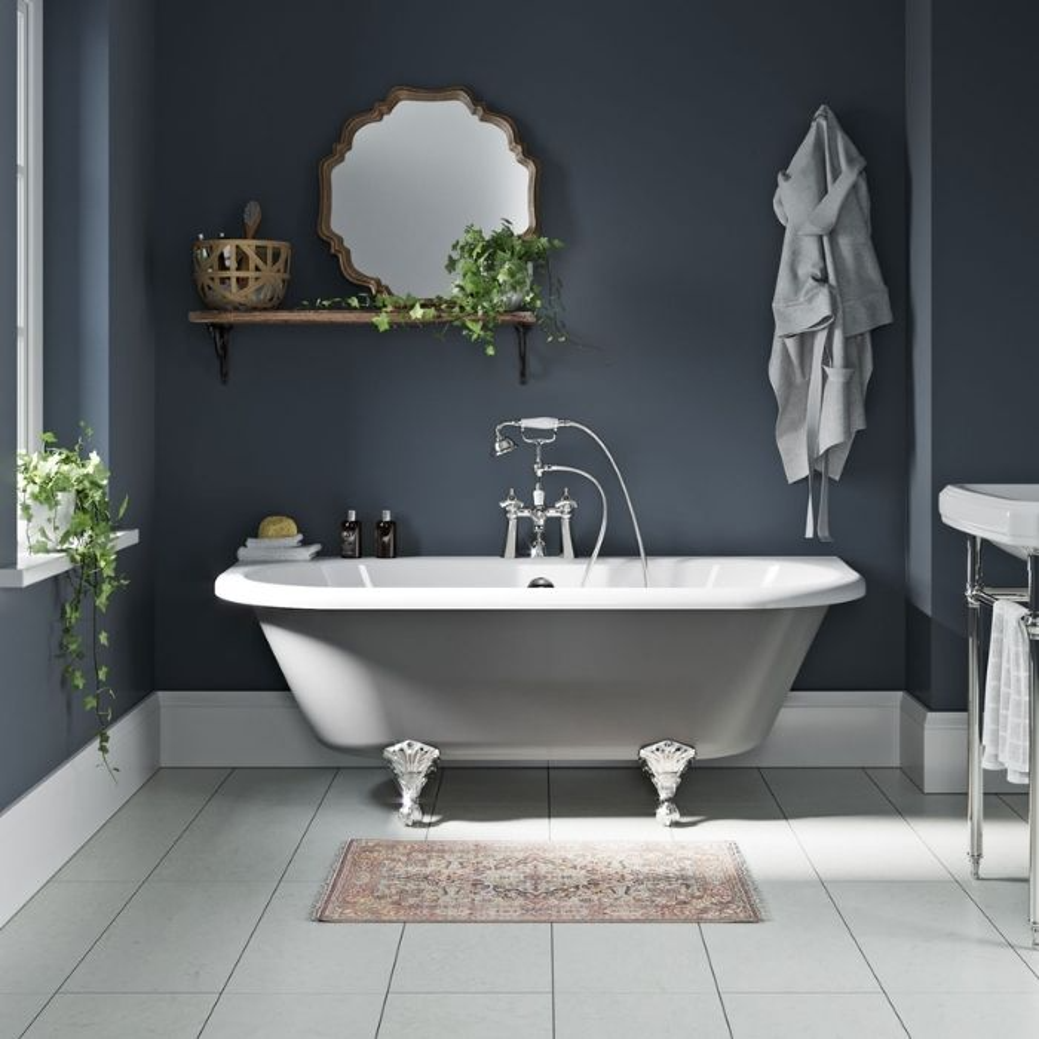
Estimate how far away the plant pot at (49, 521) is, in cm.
325.0
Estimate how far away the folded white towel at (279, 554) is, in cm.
409.8
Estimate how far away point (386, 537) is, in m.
4.207
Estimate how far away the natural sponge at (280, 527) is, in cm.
416.0
